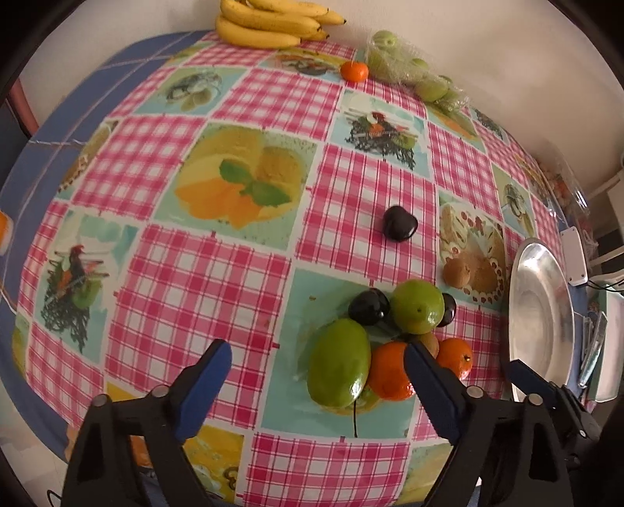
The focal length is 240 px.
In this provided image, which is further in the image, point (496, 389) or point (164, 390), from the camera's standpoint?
point (496, 389)

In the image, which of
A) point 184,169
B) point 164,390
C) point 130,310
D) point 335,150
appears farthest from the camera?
point 335,150

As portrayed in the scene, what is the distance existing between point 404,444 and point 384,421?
3.2cm

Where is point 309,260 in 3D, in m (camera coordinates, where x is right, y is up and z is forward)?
(-0.005, 0.010, 0.173)

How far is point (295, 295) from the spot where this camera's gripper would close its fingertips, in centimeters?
4.1

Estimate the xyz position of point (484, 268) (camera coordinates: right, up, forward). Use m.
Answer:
(0.180, 0.006, 0.210)

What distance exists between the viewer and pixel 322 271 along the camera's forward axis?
17.2cm

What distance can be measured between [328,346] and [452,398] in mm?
78

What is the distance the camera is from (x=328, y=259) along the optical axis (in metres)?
0.175

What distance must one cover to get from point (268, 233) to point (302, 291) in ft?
0.162

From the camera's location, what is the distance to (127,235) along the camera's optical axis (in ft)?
0.481

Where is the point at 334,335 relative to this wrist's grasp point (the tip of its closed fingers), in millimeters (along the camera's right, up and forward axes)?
(11, -1, 7)

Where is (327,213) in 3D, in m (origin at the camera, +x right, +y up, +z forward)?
(0.009, 0.048, 0.186)

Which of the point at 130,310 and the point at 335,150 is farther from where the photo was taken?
the point at 335,150

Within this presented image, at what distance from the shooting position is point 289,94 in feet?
0.717

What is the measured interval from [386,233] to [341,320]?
80mm

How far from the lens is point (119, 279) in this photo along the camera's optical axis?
0.449 feet

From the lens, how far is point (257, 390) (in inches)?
5.55

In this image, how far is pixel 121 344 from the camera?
4.93 inches

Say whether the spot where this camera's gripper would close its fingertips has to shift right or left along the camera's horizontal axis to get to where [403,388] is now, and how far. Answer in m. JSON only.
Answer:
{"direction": "right", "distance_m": 0.055}

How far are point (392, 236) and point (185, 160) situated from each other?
7.49 inches

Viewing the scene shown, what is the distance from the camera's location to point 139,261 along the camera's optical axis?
0.475ft

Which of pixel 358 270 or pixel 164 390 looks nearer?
pixel 164 390

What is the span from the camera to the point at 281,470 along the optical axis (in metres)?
0.125

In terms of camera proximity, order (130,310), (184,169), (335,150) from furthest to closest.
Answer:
1. (335,150)
2. (184,169)
3. (130,310)

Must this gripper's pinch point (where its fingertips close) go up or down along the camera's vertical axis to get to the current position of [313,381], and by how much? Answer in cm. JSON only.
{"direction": "down", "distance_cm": 2.6}

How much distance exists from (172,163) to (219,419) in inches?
8.31
